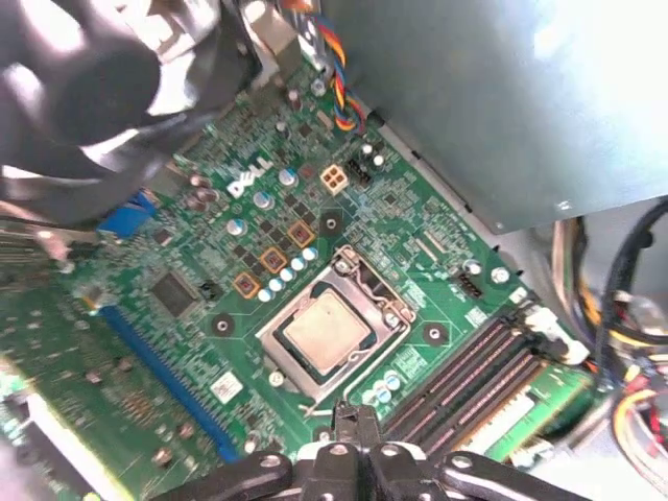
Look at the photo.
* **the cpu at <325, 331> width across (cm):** 3
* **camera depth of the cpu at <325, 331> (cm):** 20
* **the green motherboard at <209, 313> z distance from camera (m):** 0.21
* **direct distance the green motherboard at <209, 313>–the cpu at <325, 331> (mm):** 60
